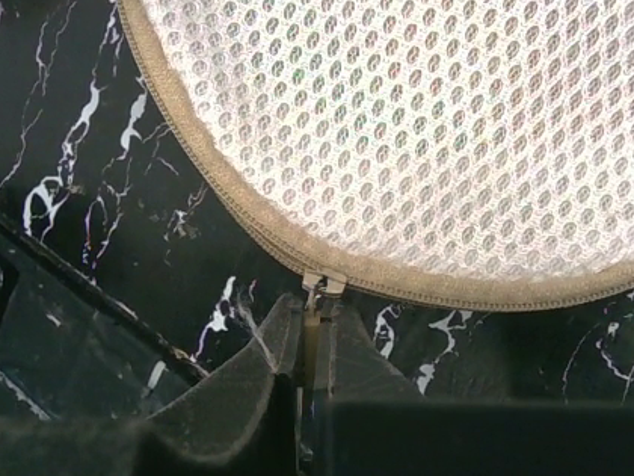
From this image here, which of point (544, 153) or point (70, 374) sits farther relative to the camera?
point (70, 374)

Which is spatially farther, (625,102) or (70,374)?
(70,374)

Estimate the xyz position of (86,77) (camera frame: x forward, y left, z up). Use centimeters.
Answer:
(35.5, 12.3, 8.6)

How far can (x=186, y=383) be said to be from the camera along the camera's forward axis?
12.12 inches

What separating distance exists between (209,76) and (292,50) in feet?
0.061

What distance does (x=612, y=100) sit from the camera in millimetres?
128

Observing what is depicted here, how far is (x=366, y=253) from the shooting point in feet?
0.450

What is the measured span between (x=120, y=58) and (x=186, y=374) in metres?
0.166

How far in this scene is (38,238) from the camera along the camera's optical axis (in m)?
0.362

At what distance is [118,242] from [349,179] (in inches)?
8.77

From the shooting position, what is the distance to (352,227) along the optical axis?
13.8 centimetres

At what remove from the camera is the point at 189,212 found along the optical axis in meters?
0.313

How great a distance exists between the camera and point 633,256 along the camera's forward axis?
126 millimetres

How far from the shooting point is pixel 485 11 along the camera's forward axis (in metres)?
0.131

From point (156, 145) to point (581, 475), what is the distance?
12.41 inches

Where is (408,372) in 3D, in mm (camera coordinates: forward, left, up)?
(255, -36, -52)

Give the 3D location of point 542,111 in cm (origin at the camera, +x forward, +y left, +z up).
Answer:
(13.0, -4.6, 2.6)

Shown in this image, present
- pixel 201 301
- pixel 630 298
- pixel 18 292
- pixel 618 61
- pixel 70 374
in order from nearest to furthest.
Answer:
pixel 618 61
pixel 630 298
pixel 201 301
pixel 70 374
pixel 18 292

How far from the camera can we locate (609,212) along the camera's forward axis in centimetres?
12.7

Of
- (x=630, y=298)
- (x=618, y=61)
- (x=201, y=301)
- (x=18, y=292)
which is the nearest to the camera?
(x=618, y=61)

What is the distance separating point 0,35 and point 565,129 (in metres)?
0.368
